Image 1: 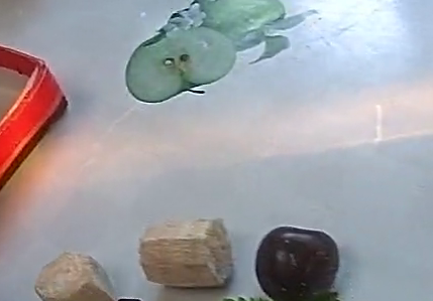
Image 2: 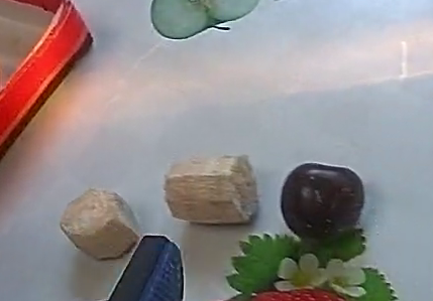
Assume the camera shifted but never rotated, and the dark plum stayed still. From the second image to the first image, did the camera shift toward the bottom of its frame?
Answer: no
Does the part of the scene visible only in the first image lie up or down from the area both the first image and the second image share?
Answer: up
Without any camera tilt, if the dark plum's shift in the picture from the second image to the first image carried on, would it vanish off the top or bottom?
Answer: bottom
